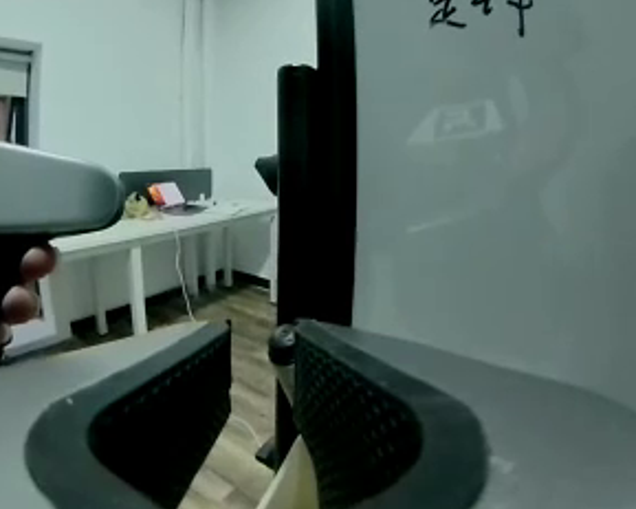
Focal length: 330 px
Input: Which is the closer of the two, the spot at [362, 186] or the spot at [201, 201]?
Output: The spot at [362, 186]
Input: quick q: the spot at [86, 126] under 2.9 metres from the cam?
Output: Yep
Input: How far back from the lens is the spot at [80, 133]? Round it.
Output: About 1.6 metres
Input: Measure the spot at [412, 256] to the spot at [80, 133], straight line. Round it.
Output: About 2.1 metres
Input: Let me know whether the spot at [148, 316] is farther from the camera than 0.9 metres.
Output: Yep
